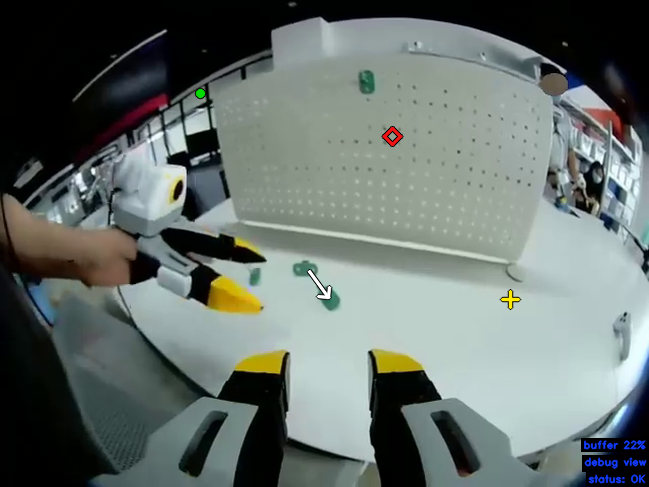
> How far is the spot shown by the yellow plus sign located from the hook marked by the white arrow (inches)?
That's roughly 12.7 in.
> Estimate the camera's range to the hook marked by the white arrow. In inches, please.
The camera is 12.4 in from the hook marked by the white arrow.
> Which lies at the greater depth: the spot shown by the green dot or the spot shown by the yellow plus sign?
I'd go with the spot shown by the green dot.
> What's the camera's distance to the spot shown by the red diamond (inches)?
Estimated at 12.4 in.
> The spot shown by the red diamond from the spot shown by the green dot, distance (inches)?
Roughly 201.3 in in a straight line.
